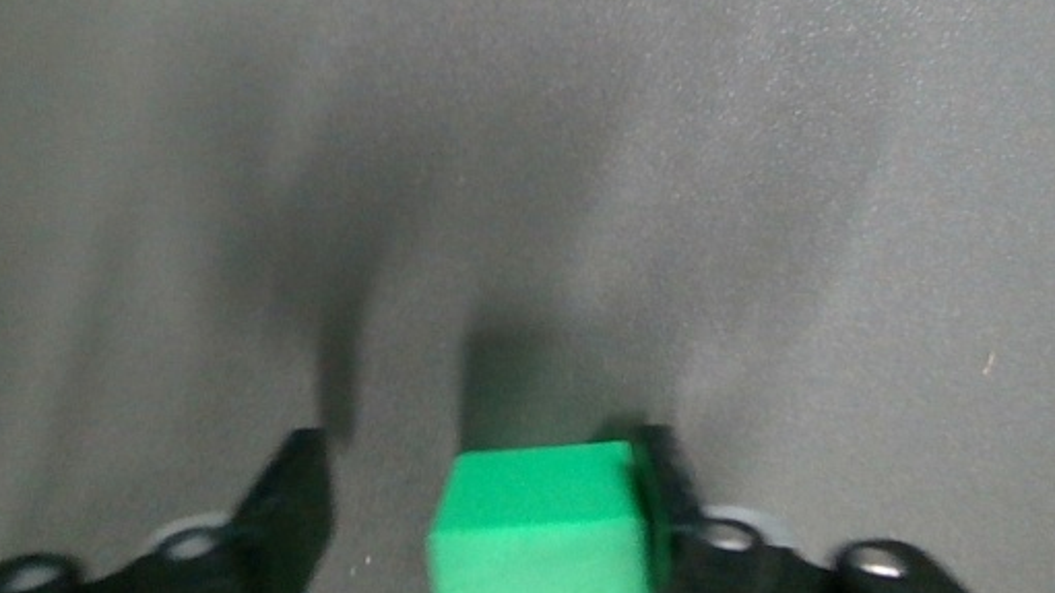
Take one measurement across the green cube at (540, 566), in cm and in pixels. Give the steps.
True size ≈ 3.4 cm
Endpoints: (432, 575), (646, 559)
Size in pixels = sqrt((646 - 432)^2 + (575 - 559)^2) = 215 px
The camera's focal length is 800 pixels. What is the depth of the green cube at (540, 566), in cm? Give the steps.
Depth = focal length * true size / size in pixels = 800 * 3.4 / 215 = 12.7 cm
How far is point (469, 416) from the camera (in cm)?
16.5
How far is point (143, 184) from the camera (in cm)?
16.4
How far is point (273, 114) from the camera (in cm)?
16.2
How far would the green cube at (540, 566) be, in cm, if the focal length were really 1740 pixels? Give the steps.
Depth = focal length * true size / size in pixels = 1740 * 3.4 / 215 = 27.5 cm
